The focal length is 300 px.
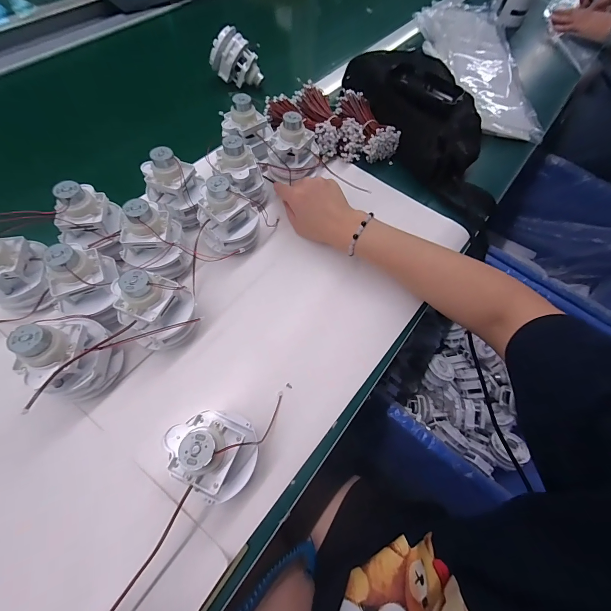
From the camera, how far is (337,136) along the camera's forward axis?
0.443 meters

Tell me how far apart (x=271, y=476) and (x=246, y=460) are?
62 millimetres

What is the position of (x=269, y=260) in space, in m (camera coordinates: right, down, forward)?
(-0.046, -0.057, 0.375)

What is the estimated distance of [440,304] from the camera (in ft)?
1.056

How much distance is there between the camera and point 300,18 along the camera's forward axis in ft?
3.576

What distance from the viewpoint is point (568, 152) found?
38.38 inches

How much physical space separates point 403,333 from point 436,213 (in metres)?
0.194

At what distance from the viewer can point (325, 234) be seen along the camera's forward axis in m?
0.367

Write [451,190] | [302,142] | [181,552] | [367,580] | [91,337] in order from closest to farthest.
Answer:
[181,552] < [91,337] < [367,580] < [302,142] < [451,190]

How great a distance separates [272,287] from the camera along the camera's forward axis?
0.365 m

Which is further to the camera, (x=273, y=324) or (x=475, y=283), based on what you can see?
(x=273, y=324)

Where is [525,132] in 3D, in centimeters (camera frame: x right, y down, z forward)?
(38.2, -30.0, 51.4)

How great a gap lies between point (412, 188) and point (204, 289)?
0.338m

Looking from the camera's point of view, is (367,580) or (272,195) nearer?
(367,580)

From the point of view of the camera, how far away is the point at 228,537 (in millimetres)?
245

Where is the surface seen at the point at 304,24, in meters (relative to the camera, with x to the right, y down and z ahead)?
(-0.003, -1.047, 1.103)

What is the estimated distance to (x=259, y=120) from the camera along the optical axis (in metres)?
0.405

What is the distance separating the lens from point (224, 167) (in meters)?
0.358

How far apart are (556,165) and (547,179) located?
40 mm

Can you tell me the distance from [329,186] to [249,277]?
147 millimetres

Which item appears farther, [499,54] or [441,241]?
[499,54]

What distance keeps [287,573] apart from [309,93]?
668 mm

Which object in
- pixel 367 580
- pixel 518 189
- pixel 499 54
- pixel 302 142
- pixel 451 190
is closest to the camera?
pixel 367 580
